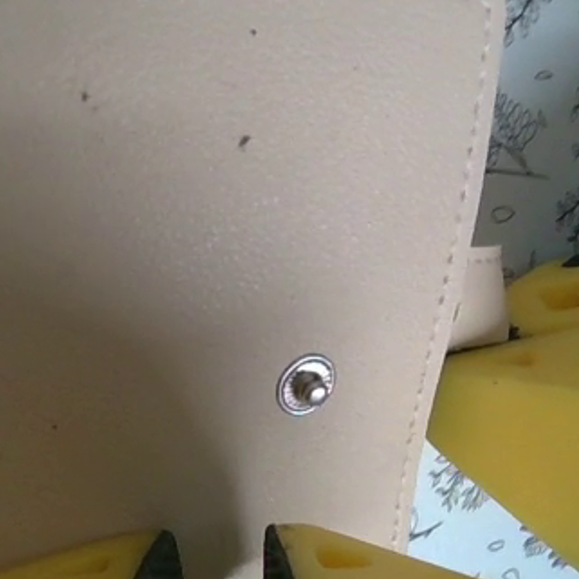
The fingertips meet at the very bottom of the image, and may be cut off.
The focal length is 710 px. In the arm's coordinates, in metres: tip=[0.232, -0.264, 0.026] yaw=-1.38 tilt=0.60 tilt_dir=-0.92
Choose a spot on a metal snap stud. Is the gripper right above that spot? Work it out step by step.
Metal snap stud: at (309, 377)
Going straight down, the gripper lands at: (211, 551)
Offset right in the picture ≈ 0.014 m
Offset up in the picture ≈ 0.023 m
Picture right, in the arm's axes = (cos(yaw), sin(yaw)) = (cos(-1.38), sin(-1.38)) = (0.190, -0.982)
Picture up, in the arm's axes = (-sin(yaw), cos(yaw)) = (0.982, 0.190)
Move = offset right × picture right + offset up × picture up = 0.014 × (0.190, -0.982) + 0.023 × (0.982, 0.190) = (0.025, -0.009) m
Target = tip + move = (0.232, -0.264) + (0.025, -0.009) = (0.257, -0.273) m
Length of the move = √(0.025² + (-0.009)²) = 0.027 m
Lined up (within 0.02 m)? 0.027 ≥ 0.02, so no
